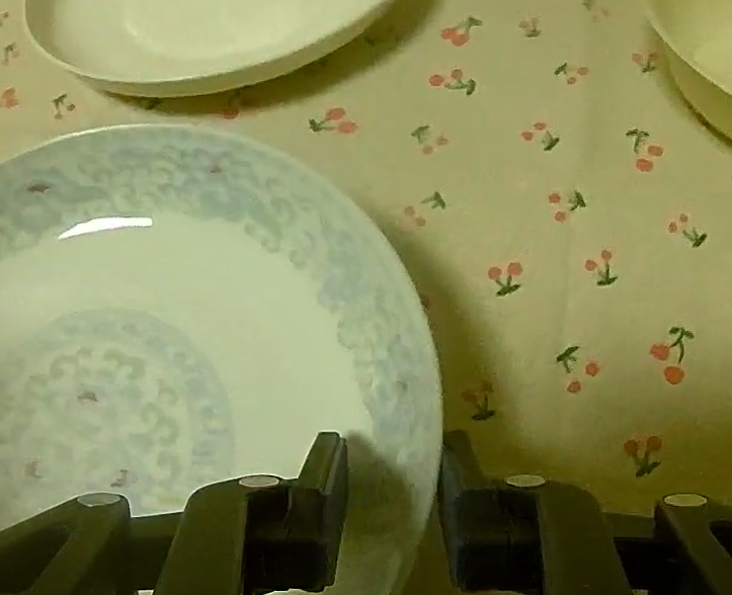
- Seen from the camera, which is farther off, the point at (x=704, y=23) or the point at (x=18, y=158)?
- The point at (x=704, y=23).
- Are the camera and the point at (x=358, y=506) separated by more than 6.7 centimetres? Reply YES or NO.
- YES.
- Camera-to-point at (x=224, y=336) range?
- Approx. 18.5 centimetres.
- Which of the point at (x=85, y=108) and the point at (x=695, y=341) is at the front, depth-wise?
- The point at (x=695, y=341).
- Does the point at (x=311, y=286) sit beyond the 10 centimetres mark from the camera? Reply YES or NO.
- YES.
